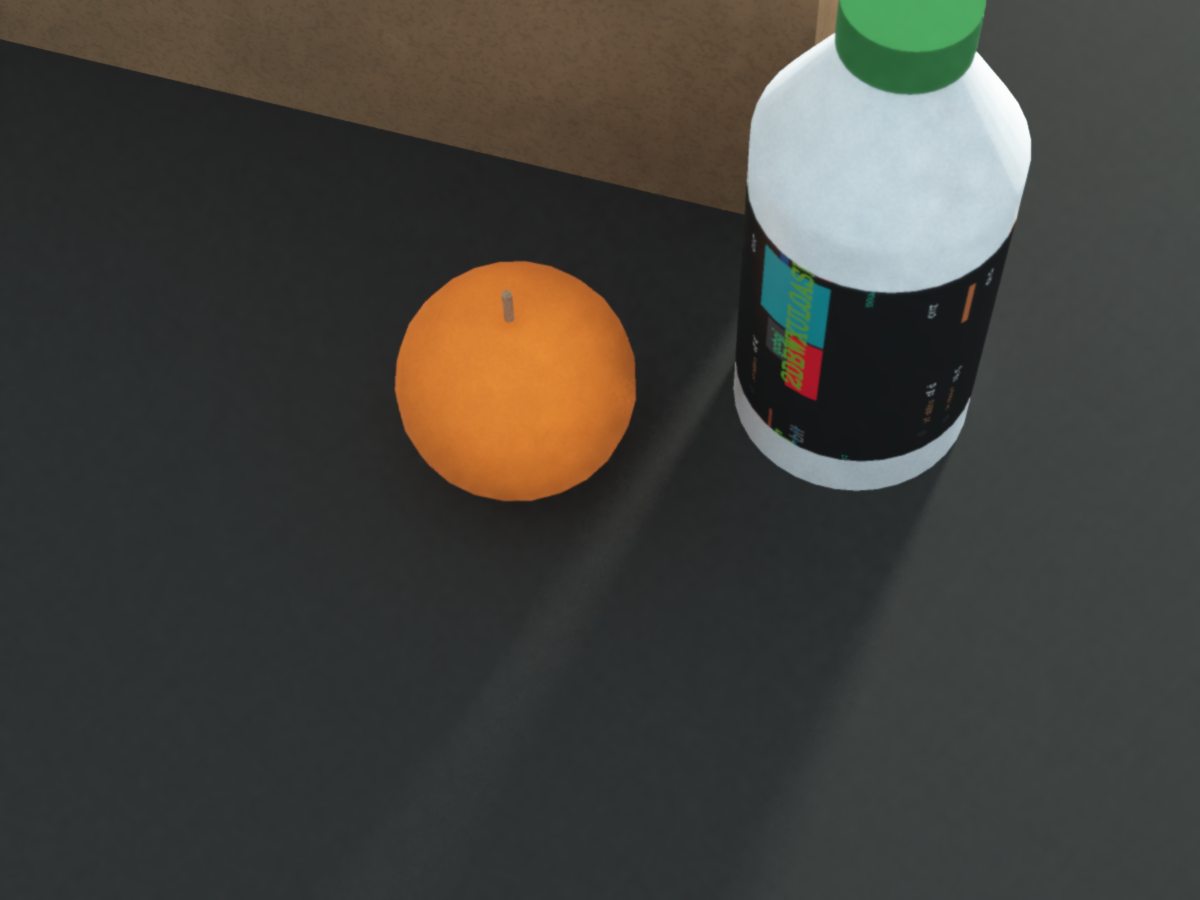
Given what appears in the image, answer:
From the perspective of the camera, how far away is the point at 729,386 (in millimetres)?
540

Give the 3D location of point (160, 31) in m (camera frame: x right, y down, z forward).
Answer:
(-0.128, -0.122, 0.582)

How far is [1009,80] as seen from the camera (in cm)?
59.3

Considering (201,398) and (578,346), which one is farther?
(201,398)

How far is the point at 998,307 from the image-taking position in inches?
21.70

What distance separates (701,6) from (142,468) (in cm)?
19.0

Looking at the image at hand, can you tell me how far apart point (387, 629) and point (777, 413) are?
11.3cm

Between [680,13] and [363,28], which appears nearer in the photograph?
[680,13]

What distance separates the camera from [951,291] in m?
0.451

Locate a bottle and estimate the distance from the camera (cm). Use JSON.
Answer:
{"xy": [875, 242], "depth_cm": 43.3}

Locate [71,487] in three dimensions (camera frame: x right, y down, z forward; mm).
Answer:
(-140, 10, 528)

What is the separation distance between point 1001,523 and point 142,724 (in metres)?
0.223

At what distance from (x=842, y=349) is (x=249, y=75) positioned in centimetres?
21.7

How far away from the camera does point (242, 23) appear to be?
1.861 feet

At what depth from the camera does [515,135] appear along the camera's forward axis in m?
0.572

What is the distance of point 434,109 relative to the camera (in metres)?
0.573

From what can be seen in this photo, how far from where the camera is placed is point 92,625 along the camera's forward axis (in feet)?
1.664

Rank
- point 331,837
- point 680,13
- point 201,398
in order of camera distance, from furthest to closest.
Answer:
point 201,398 → point 680,13 → point 331,837
